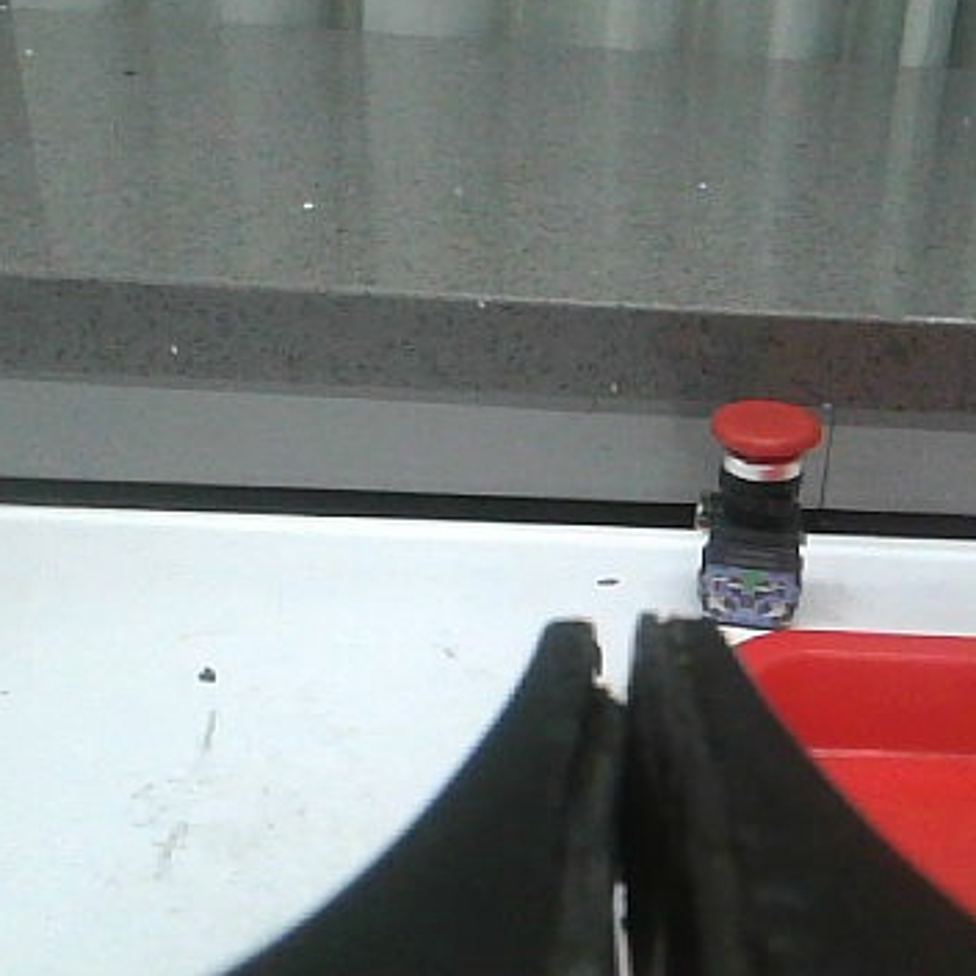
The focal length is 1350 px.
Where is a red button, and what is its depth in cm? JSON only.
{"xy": [761, 429], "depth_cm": 46.7}
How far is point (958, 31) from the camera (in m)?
1.014
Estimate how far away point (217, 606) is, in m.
0.480
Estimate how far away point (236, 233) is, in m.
0.567
